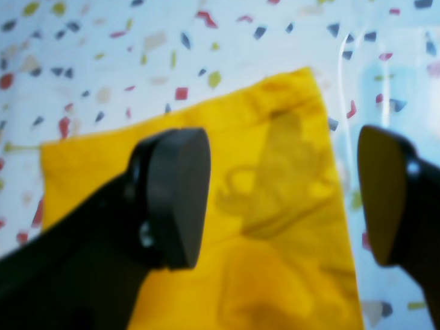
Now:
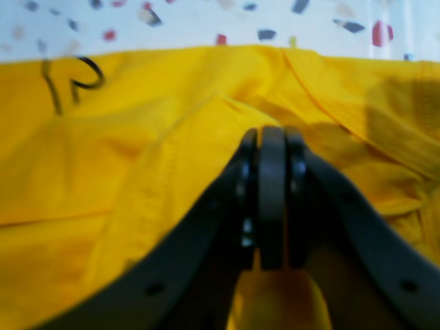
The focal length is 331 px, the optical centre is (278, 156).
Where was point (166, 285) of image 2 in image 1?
on the gripper
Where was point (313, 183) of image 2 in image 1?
on the gripper
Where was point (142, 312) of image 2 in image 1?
on the gripper
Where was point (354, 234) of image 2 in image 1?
on the gripper
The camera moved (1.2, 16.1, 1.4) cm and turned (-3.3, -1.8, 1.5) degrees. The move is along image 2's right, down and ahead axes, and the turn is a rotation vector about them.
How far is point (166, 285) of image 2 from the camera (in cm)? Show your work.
Same point in image 1: it moves with the camera, so can't triangulate
Estimated depth ≈ 5.8 cm
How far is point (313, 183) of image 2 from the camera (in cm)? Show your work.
Same point in image 1: it moves with the camera, so can't triangulate
Estimated depth ≈ 9.0 cm
